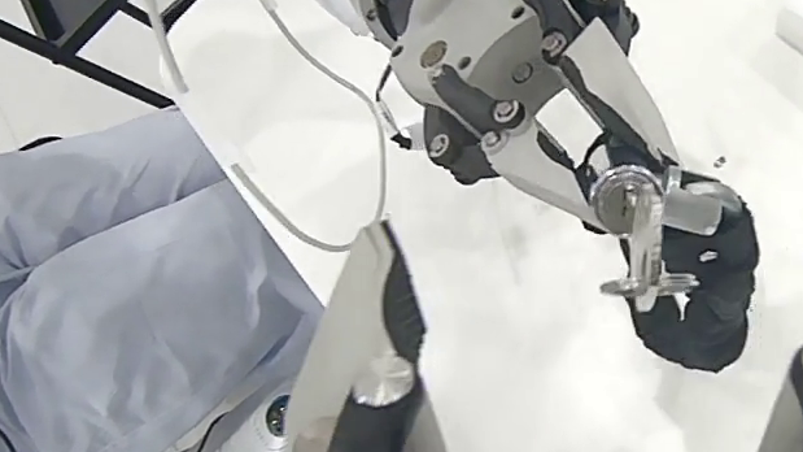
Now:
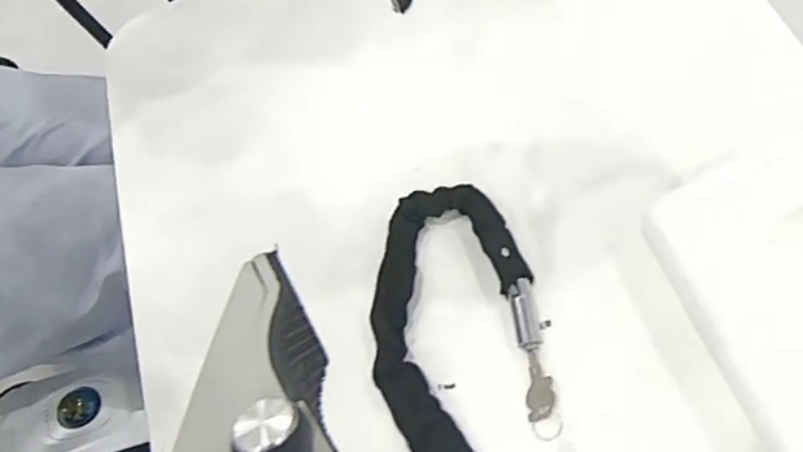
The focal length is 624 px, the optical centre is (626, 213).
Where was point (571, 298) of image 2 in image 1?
[732, 125]
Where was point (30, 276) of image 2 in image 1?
[192, 314]
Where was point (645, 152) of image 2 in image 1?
out of view
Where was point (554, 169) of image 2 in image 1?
[659, 7]
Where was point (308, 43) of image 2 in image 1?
out of view
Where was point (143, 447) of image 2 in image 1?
hidden
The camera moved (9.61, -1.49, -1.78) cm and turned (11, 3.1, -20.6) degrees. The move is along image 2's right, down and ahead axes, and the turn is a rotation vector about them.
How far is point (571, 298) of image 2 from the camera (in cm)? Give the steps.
In image 1: (732, 125)
Lens distortion: small
With the camera's turn undone = (732, 125) rotated by (-11, -3.1, 20.6) degrees = (701, 280)
Disparity in x = 701 - 571 = 130 px
Pixels from centre = 701 - 626 = 75 px
Depth = (focal length * move right - pixels from centre * move ahead) / disparity = (624 * 9.61 - 75 * (-1.78)) / 130 = (5996.64 - (-133.5)) / 130 = 6130.14 / 130 = 47.2 cm
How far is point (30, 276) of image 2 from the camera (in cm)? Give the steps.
In image 1: (192, 314)
Lens distortion: too large to triangulate
Depth ~ 57.9 cm
